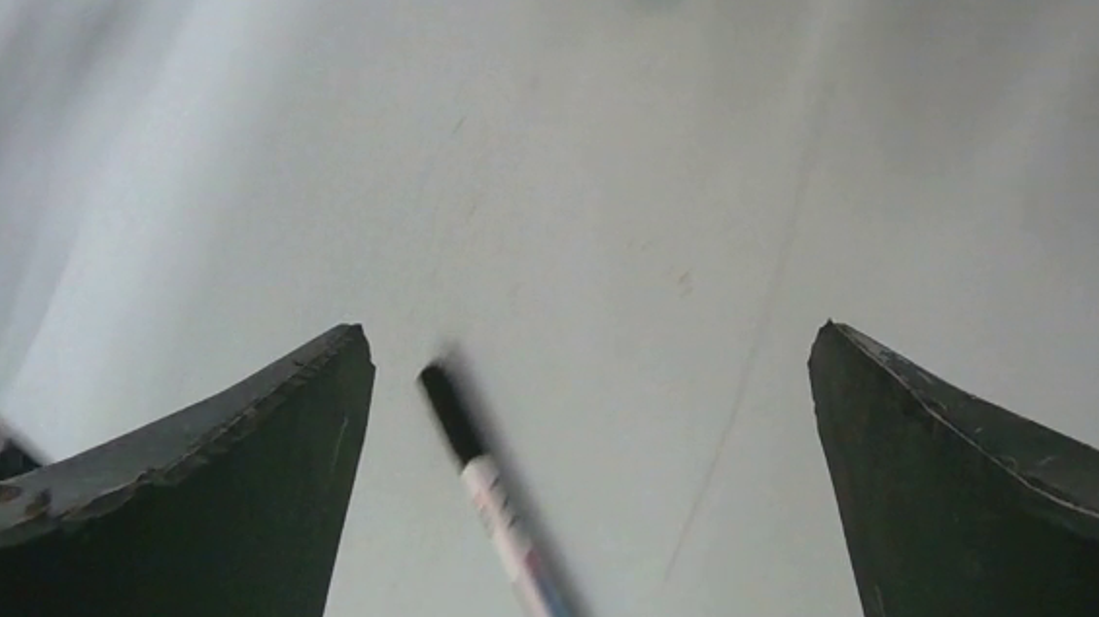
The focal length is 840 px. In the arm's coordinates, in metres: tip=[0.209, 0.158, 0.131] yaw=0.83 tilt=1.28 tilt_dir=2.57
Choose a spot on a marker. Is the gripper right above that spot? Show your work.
Marker: pixel (549, 614)
Spot straight below the gripper: (792, 423)
Error right in the picture: about -0.082 m
Error up in the picture: about -0.054 m
Picture right, in the arm's axes = (cos(yaw), sin(yaw)) = (cos(0.83), sin(0.83)) = (0.675, 0.738)
Picture up, in the arm's axes = (-sin(yaw), cos(yaw)) = (-0.738, 0.675)
Move = error right * picture right + error up * picture up = -0.082 * (0.675, 0.738) + (-0.054) * (-0.738, 0.675) = (-0.015, -0.097) m
New position = tip + move = (0.209, 0.158) + (-0.015, -0.097) = (0.194, 0.061) m
Distance to move = sqrt((-0.015)^2 + (-0.097)^2) = 0.098 m
Lined up (within 0.02 m)? 0.098 >= 0.02, so no
